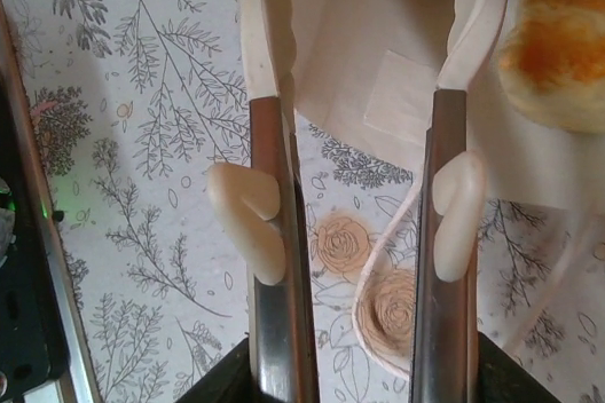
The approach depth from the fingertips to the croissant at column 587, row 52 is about 5 inches.
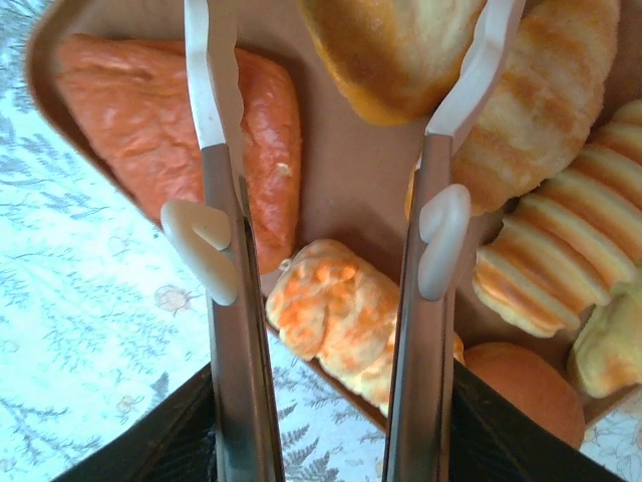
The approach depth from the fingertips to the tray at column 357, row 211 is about 5 inches.
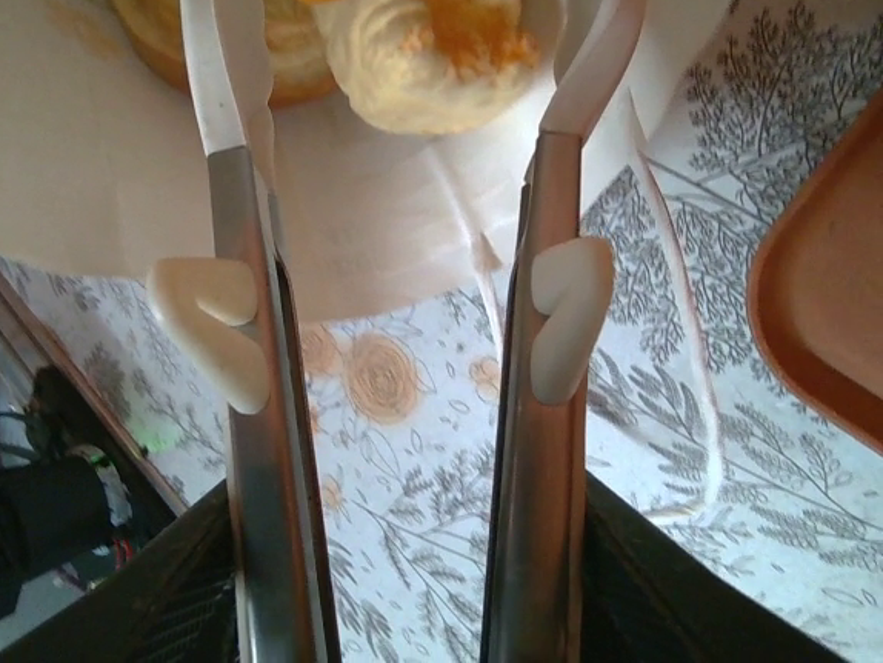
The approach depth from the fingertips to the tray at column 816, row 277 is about 3 inches.
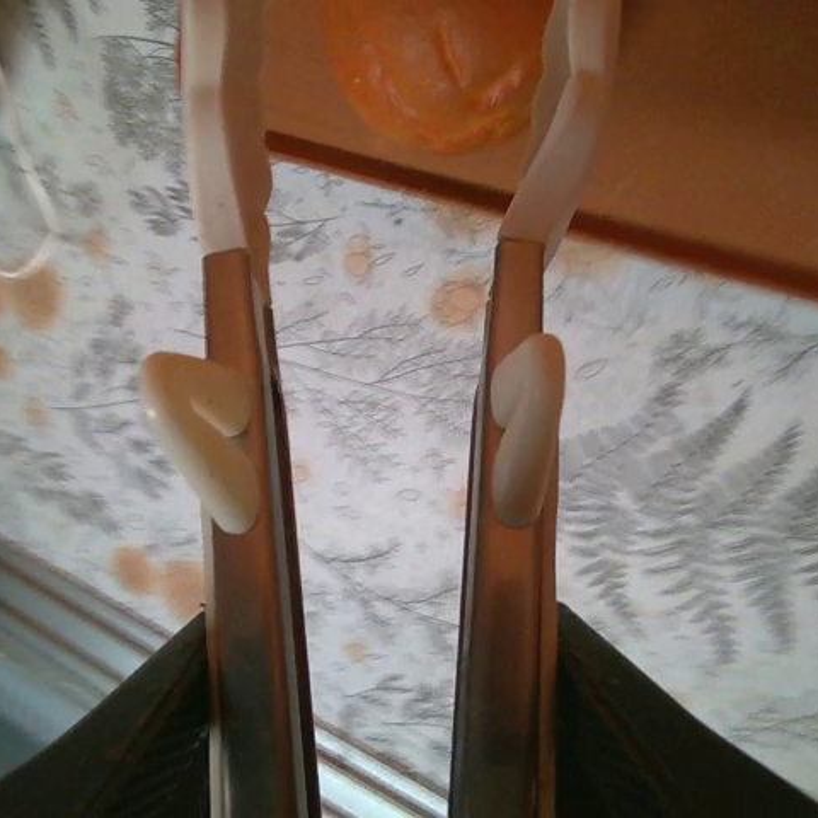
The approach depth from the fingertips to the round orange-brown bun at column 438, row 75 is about 6 inches.
